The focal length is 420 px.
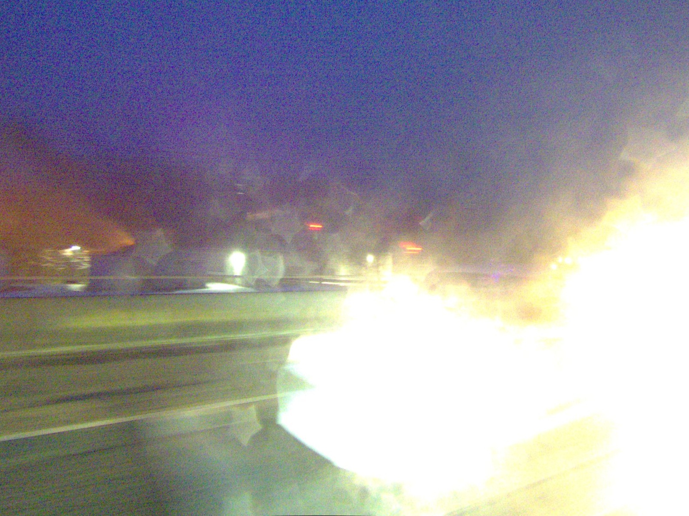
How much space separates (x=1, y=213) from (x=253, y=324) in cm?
3857

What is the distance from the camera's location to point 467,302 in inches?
182

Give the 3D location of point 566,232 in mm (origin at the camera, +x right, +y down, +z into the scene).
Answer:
(31296, -3382, 61578)

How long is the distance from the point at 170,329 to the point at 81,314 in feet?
4.52

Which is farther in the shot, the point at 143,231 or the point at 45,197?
the point at 143,231

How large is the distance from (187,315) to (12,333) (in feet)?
8.33

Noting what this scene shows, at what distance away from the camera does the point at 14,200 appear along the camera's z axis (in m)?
37.3

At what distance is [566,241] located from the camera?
198 ft

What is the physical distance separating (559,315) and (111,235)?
43.1 meters

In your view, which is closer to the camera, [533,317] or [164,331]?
[533,317]

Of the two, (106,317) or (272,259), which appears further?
(272,259)

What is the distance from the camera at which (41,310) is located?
6.27 metres

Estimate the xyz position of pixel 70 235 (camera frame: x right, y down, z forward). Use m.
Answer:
(-25.99, -2.06, 39.00)

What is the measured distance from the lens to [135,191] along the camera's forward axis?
40764 millimetres

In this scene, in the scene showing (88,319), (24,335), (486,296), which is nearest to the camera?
(486,296)

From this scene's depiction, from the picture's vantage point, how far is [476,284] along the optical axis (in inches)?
161

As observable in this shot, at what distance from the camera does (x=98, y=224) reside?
39.3 meters

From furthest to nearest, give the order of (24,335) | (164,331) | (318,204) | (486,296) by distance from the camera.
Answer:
(318,204) > (164,331) > (24,335) > (486,296)

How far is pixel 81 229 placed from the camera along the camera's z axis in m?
39.9

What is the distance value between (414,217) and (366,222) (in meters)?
36.2

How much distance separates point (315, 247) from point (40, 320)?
1079cm

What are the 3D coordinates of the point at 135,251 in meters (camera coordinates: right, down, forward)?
(-16.61, -0.51, 32.80)

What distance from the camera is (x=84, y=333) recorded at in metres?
6.52
